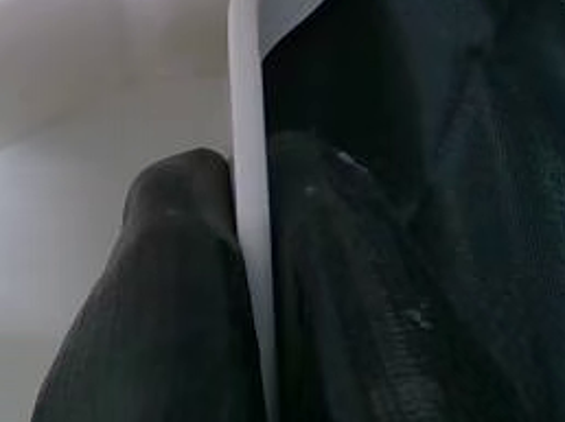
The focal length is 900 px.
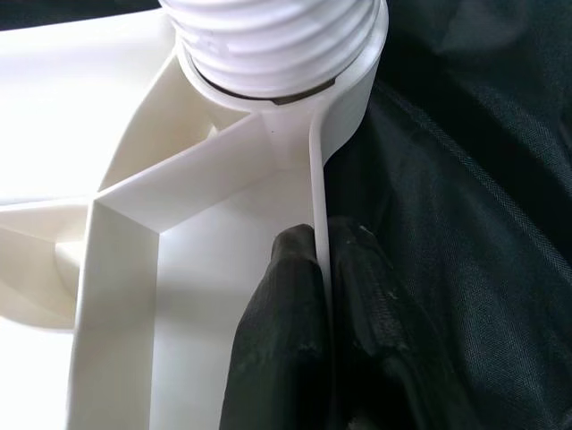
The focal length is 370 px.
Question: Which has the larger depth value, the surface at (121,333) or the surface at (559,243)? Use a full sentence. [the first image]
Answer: Of the surface at (121,333) and the surface at (559,243), the one farther from the camera is the surface at (559,243).

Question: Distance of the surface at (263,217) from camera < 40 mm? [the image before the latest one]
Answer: no

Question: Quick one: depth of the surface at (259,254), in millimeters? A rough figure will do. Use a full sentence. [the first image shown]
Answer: The surface at (259,254) has a depth from the camera of 74 mm.

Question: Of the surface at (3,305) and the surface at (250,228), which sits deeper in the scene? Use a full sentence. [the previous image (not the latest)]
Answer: Between the surface at (250,228) and the surface at (3,305), the one that lies farther from the camera is the surface at (3,305).

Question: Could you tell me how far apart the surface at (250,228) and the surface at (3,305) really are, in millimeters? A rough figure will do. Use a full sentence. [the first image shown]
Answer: The segment joining the surface at (250,228) and the surface at (3,305) has a length of 64 mm.

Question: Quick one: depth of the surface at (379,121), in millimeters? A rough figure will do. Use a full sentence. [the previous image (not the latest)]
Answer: The estimated depth of the surface at (379,121) from the camera is 120 mm.

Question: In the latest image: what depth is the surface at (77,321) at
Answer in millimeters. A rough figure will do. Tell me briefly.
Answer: The surface at (77,321) sits 99 mm from the camera.

